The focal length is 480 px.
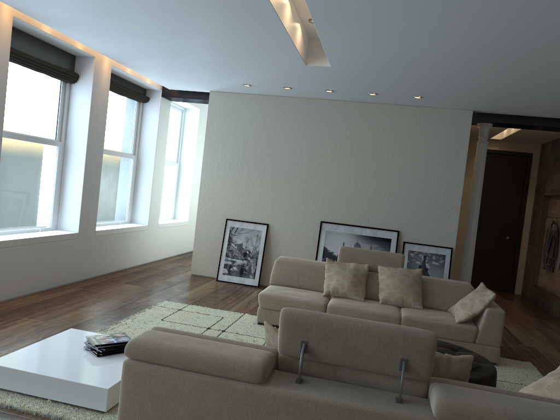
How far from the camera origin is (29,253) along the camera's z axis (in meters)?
5.59

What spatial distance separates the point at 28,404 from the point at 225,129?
5.36 meters

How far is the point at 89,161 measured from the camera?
651 cm

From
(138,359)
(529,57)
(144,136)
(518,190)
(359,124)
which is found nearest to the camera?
(138,359)

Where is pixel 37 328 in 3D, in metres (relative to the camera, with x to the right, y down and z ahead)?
(-2.28, 1.11, 4.55)

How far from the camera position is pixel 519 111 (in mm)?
6748

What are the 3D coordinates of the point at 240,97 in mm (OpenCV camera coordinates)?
(-621, -1784, 7698)

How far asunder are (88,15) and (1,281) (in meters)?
2.94

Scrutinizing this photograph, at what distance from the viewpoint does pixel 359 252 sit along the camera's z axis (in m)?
5.90

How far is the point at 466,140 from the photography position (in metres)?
7.01

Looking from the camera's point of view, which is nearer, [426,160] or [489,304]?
[489,304]

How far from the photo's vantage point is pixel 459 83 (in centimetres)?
561

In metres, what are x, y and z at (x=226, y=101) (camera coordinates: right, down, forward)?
(-0.85, -1.72, 7.74)

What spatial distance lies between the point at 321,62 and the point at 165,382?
13.5 feet

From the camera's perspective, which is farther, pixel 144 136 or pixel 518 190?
pixel 518 190

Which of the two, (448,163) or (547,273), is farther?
(547,273)

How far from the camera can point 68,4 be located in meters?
4.39

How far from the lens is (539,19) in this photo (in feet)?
11.6

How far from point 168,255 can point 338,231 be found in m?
3.65

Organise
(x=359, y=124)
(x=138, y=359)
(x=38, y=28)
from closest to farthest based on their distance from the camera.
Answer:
(x=138, y=359) < (x=38, y=28) < (x=359, y=124)

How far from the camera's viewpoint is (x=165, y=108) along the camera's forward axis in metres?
8.50

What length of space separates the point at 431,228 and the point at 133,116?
516 centimetres

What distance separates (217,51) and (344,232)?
334cm
